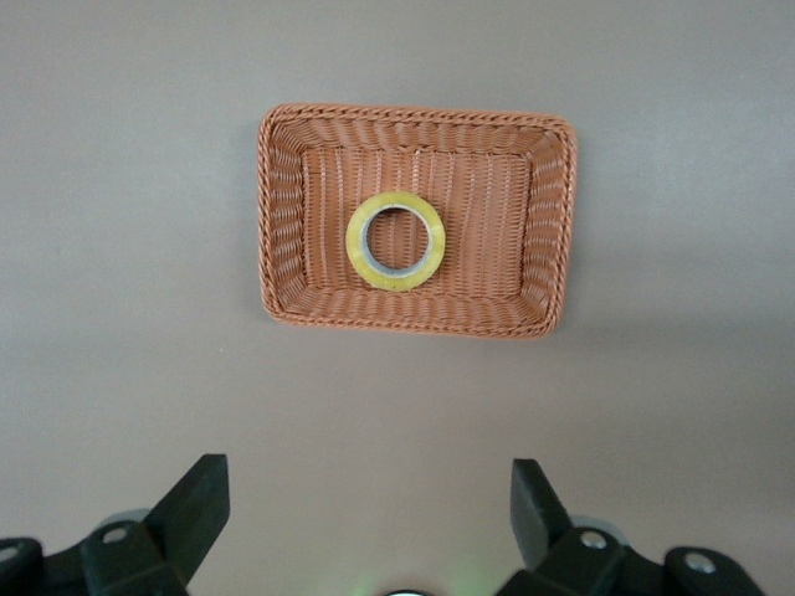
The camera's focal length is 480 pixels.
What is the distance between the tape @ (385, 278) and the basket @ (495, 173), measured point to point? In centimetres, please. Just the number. 18.2
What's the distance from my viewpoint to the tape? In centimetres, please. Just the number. 56.0
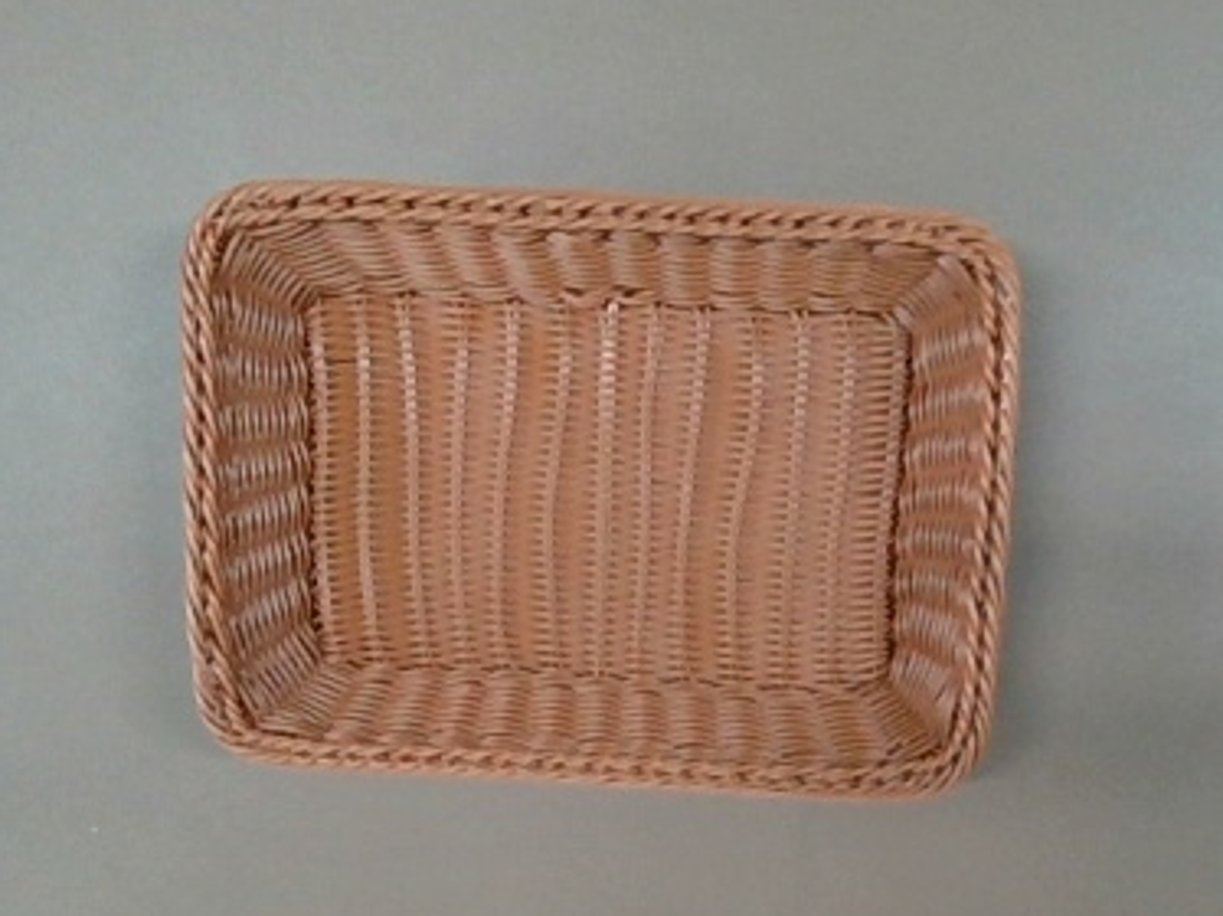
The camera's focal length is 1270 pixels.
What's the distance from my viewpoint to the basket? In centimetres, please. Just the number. 58.8
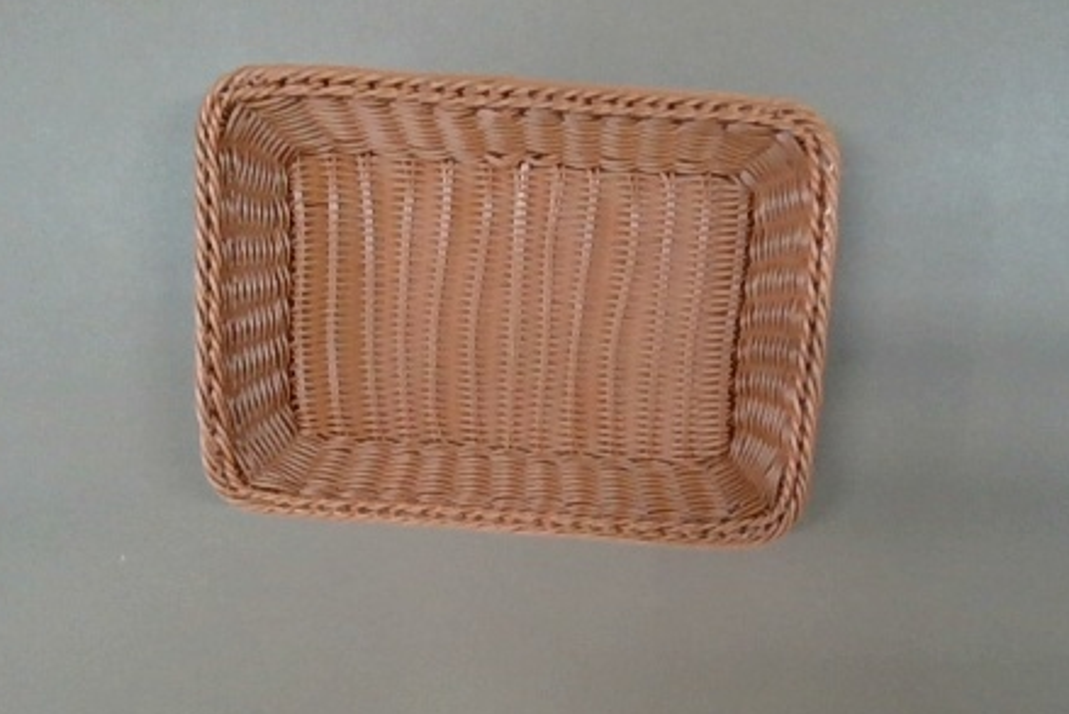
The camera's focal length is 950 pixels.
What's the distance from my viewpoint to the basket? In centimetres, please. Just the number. 57.4
